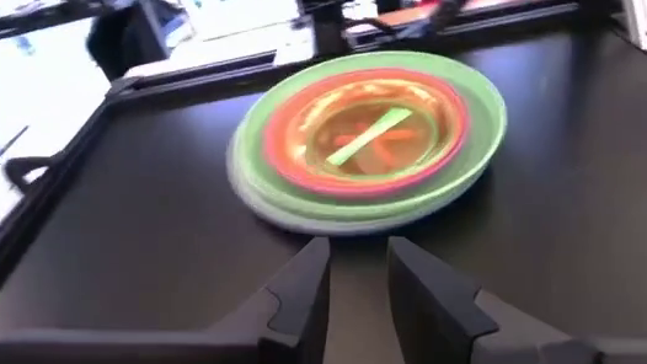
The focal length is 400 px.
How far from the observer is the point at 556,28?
552 millimetres

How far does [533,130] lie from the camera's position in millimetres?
404

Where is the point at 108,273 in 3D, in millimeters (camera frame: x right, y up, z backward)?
(-203, -86, -371)

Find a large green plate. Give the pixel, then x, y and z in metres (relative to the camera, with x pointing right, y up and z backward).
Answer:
[479, 130], at (0.143, 0.047, -0.366)

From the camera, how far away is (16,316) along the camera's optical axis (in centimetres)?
35.4

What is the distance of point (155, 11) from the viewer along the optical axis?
2.12 metres

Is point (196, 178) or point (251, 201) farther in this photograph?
point (196, 178)

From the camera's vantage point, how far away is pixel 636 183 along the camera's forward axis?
0.33 metres

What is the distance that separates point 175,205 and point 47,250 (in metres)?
0.14

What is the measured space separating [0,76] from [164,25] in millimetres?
1939

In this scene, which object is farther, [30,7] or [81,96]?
[81,96]

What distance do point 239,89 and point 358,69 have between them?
219 mm

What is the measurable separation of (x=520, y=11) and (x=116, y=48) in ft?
7.42

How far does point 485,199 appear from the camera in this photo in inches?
13.81

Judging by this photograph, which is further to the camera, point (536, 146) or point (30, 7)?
point (30, 7)

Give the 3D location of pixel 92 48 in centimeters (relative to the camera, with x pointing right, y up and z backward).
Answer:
(-136.0, 78.7, -231.9)

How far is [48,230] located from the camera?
17.18 inches

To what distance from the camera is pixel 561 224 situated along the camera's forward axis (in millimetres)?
318
